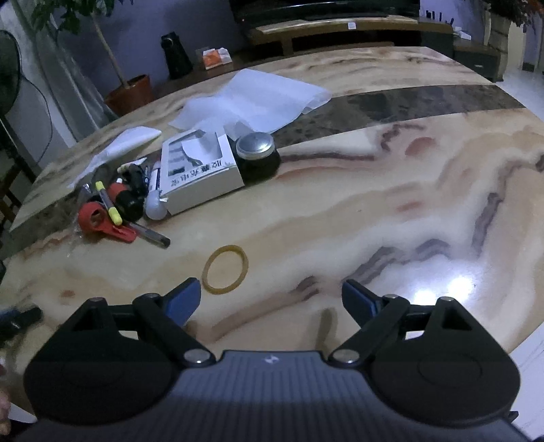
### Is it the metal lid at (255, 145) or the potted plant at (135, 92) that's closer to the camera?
the metal lid

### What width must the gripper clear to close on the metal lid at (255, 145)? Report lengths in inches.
1.5 inches

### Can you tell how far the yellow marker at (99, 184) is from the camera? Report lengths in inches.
12.4 inches

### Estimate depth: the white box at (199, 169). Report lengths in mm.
248 millimetres

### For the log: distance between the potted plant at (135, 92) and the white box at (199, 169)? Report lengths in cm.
99.3 centimetres

